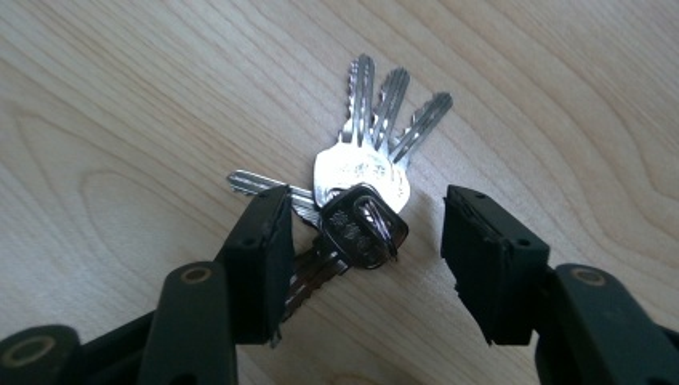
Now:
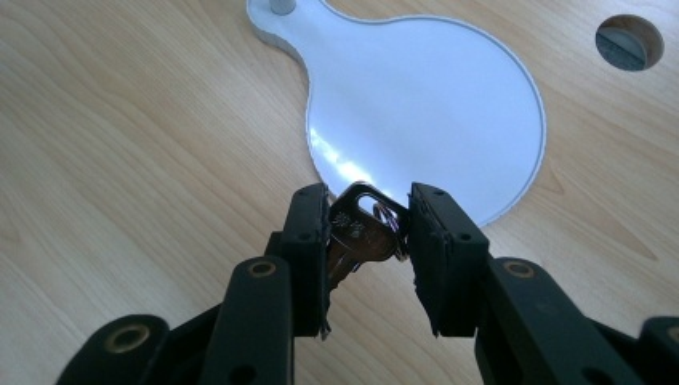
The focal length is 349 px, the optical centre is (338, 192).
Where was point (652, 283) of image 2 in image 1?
out of view
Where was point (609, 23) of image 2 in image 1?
out of view
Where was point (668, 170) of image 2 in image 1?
out of view
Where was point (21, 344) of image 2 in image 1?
out of view
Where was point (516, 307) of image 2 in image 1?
on the gripper
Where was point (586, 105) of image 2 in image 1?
out of view
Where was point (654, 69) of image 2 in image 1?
out of view
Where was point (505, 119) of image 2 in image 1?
out of view
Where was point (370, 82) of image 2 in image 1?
out of view
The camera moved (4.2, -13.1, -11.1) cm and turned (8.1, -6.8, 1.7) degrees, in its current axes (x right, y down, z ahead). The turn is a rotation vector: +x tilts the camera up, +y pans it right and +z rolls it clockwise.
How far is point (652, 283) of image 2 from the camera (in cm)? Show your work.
Match in image 1: out of view, so can't triangulate
Estimated depth: about 23.0 cm
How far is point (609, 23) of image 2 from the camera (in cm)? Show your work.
Match in image 1: out of view, so can't triangulate
Estimated depth: about 27.7 cm
